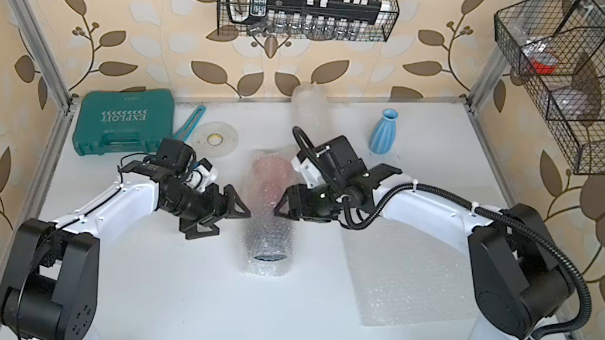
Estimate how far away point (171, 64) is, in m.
1.167
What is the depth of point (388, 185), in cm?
64.8
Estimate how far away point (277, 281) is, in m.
0.899
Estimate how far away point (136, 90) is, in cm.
122.2
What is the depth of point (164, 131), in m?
1.106
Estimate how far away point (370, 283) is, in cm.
89.7
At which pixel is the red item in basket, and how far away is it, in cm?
(545, 70), 83.0 cm
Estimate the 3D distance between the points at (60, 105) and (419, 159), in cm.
100.5
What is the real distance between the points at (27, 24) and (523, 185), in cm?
127.7
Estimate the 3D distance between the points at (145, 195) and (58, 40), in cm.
67.1
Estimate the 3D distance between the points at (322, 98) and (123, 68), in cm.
54.9
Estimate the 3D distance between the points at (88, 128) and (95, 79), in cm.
16.8
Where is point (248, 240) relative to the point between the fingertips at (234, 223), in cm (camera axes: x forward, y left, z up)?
-1.9, -2.7, -3.1
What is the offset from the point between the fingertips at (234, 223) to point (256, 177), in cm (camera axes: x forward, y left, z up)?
9.0, -4.7, 8.5
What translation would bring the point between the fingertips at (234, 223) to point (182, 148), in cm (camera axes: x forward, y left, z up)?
-10.0, 9.3, 15.2
